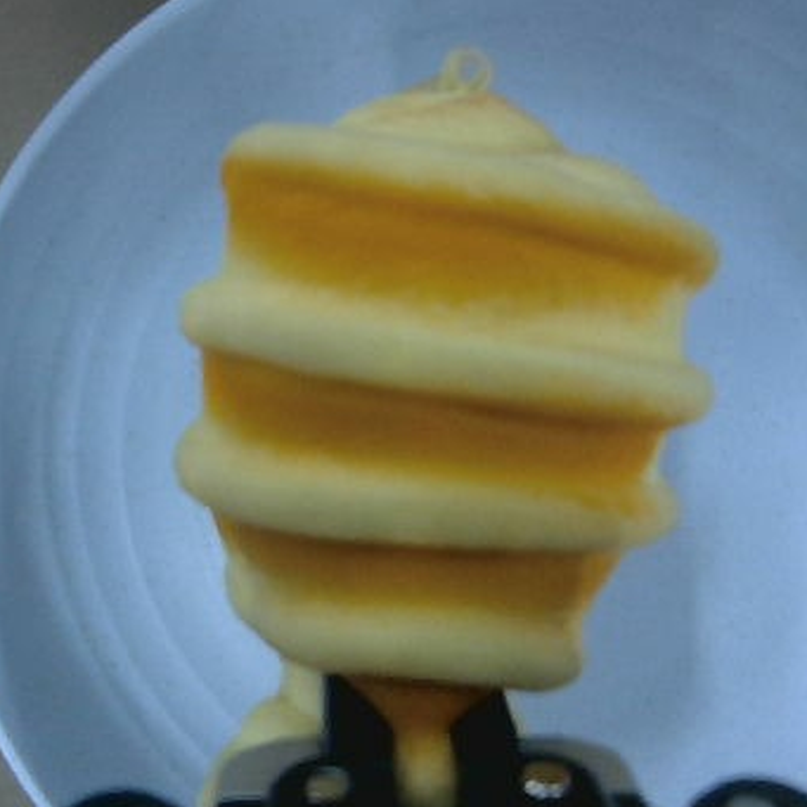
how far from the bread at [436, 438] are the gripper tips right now about 65mm
